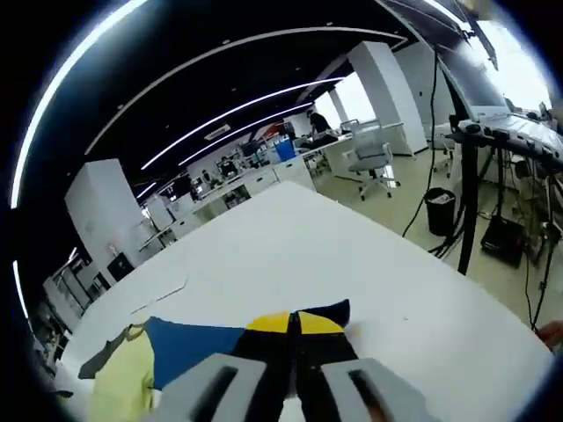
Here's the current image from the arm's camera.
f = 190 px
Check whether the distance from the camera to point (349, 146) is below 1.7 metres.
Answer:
nope
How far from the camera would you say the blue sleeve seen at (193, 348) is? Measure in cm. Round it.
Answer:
About 20 centimetres.
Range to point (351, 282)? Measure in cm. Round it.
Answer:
It's roughly 21 centimetres from the lens.
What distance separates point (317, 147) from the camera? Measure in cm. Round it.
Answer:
Looks like 238 centimetres.
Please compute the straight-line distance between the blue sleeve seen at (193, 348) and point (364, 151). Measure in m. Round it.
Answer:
Just about 2.49 metres.
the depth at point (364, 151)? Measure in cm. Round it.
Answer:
Close to 213 centimetres.
